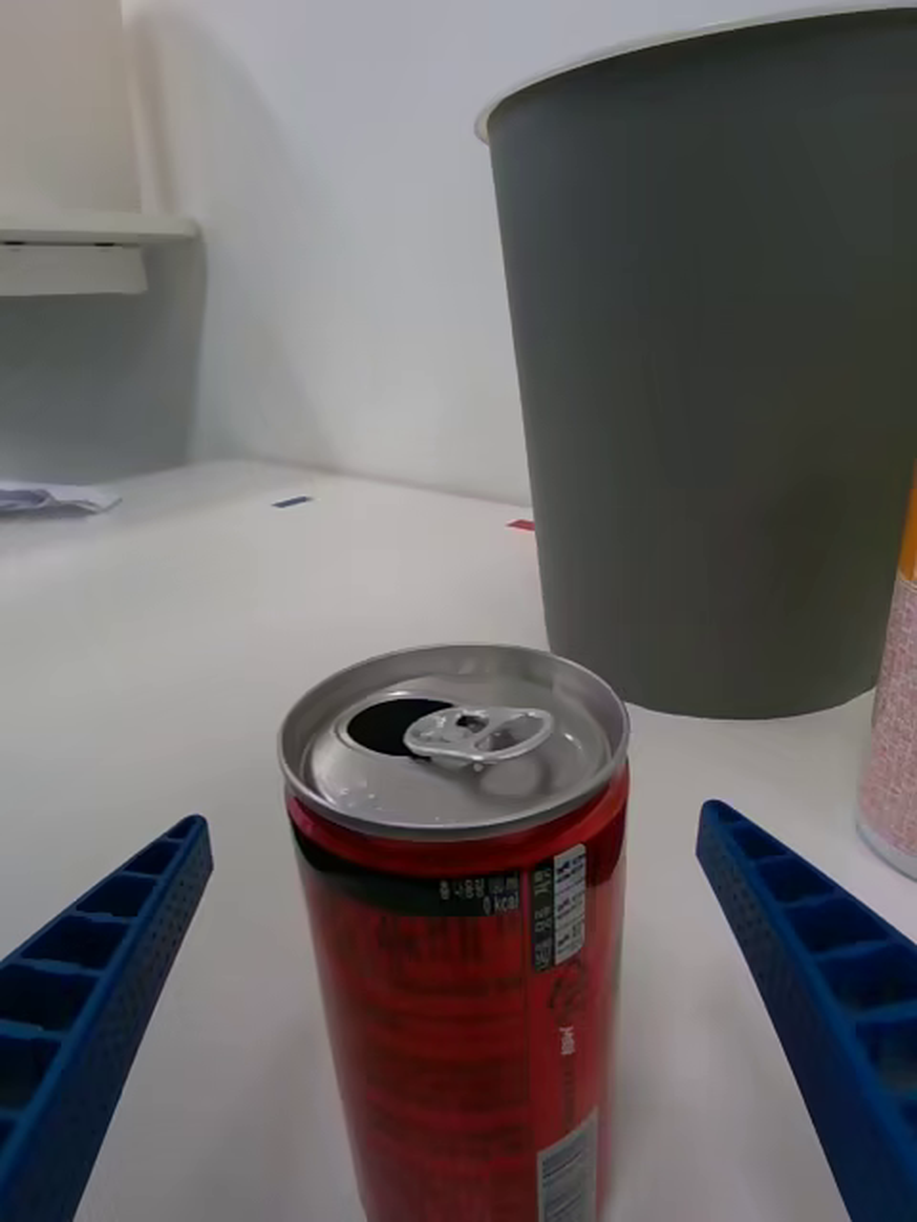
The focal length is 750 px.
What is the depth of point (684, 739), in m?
0.289
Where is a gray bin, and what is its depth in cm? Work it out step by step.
Location: (717, 384)
Opposite edges: (695, 29), (695, 716)
Size in pixels = 716 − 29 = 687 px
True size ≈ 22.7 cm
Depth = focal length × true size ÷ size in pixels = 750 × 22.7 ÷ 687 = 24.8 cm
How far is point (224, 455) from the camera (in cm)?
93.5
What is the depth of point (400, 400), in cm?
70.3
